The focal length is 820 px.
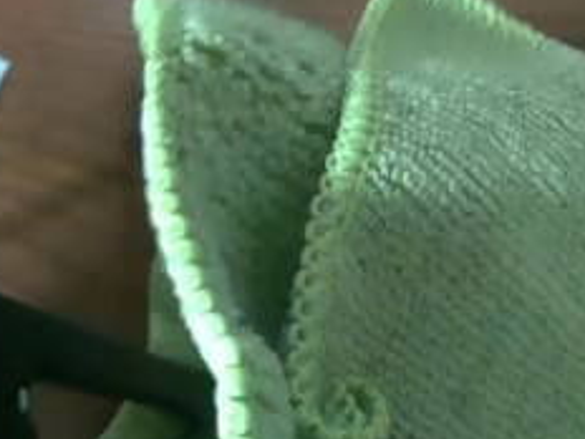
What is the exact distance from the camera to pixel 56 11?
33.2 cm

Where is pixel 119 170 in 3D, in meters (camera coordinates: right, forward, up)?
(-0.060, 0.286, 0.017)

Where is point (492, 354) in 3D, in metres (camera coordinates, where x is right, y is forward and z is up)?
(0.031, 0.125, -0.021)

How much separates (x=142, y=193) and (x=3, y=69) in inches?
3.64

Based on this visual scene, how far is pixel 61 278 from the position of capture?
0.280m

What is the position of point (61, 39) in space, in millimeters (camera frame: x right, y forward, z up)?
(-91, 325, 71)

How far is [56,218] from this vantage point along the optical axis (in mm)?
291

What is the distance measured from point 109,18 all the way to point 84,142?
0.054 meters

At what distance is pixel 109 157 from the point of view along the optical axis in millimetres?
291

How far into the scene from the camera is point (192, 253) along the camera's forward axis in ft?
0.308

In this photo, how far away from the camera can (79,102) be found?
1.008 ft

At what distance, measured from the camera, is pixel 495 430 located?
0.124 meters

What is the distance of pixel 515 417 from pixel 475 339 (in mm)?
15

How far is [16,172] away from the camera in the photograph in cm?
30.8

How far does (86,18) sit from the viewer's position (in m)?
0.323
